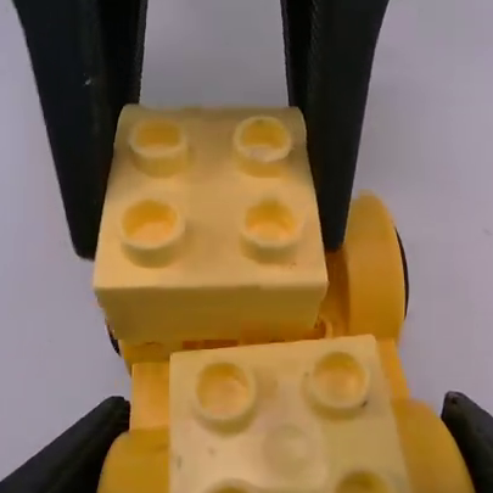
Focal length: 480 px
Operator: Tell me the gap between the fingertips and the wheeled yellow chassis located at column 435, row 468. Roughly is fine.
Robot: about 3 cm
